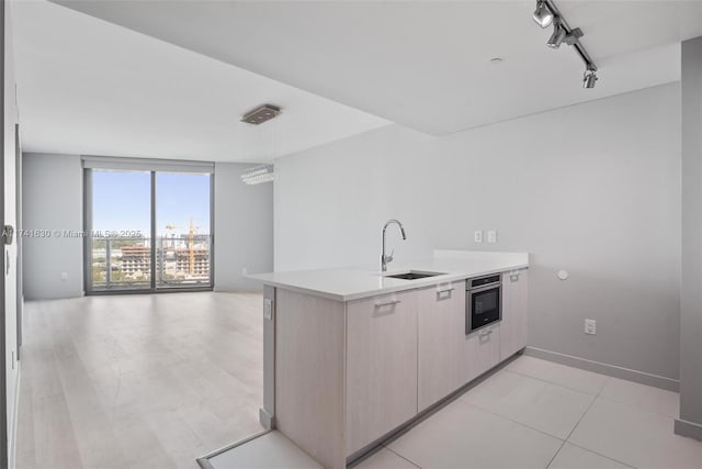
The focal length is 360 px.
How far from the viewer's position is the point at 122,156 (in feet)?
21.7

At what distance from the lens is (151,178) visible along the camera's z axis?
695 cm

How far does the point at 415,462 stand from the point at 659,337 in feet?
7.39

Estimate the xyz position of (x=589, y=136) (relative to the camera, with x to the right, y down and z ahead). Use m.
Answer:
(2.03, -0.83, 3.09)

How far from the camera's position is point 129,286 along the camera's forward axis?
273 inches

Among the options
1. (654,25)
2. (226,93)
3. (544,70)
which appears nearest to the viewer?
(654,25)

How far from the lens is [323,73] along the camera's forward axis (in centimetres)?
248

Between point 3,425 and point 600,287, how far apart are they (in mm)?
3825

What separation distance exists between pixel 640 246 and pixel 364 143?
331 cm

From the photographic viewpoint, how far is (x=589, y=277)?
3.12 meters

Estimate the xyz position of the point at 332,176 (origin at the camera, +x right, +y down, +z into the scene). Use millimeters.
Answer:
(-278, -894, 5594)

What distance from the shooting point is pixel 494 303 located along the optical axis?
9.61ft

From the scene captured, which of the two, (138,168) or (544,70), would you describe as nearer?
(544,70)

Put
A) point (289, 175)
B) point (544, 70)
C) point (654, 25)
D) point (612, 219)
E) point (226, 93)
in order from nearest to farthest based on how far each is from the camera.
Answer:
point (654, 25) < point (544, 70) < point (612, 219) < point (226, 93) < point (289, 175)

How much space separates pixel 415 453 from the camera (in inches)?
76.8

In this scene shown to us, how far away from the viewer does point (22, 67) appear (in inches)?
117

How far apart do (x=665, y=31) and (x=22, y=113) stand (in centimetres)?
596

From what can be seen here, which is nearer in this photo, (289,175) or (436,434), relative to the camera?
(436,434)

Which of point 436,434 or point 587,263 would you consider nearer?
point 436,434

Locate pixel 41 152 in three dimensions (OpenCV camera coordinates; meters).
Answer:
(-5.37, -1.42, 6.30)

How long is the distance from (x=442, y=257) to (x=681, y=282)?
6.76 feet

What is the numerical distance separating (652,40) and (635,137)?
0.96m

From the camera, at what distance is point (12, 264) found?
2152mm
